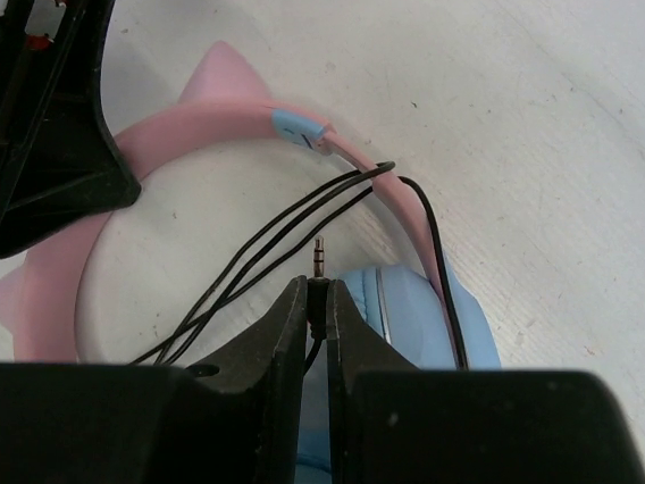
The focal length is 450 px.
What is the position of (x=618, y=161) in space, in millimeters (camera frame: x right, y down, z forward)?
(138, -37, 201)

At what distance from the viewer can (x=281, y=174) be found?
21.4 cm

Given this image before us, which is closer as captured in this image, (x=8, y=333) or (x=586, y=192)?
(x=586, y=192)

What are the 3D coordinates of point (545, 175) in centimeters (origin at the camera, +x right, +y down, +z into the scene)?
(10.4, -3.1, 20.4)

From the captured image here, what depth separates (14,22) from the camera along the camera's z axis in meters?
0.098

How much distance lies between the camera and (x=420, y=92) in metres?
0.209

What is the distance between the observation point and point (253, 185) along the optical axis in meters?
0.215

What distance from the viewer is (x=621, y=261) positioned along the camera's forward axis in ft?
0.655

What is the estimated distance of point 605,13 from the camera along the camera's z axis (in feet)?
0.668

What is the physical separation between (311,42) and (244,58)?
3.3 cm

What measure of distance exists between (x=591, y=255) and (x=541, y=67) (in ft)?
0.299

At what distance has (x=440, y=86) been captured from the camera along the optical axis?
0.685 feet

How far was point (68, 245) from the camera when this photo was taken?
210 millimetres

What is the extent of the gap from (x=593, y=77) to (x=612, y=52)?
0.59 inches

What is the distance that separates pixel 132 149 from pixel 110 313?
3.15 inches

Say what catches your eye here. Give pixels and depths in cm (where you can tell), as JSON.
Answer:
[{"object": "blue ear cup", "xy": [428, 315], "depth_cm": 15.3}, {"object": "thin black cable", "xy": [260, 253]}, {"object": "headband", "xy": [167, 133], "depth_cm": 19.7}]

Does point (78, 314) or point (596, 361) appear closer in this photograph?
point (596, 361)
